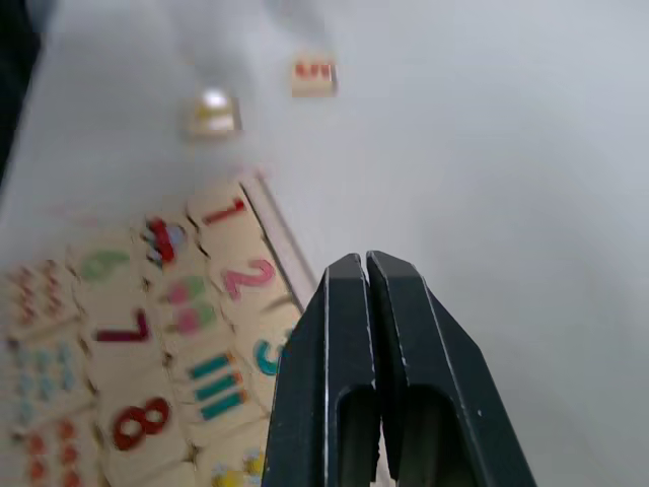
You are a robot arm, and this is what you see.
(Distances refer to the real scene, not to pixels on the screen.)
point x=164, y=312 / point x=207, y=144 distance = 99 mm
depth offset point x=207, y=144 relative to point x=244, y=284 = 50 mm
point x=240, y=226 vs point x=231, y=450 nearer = Point x=231, y=450
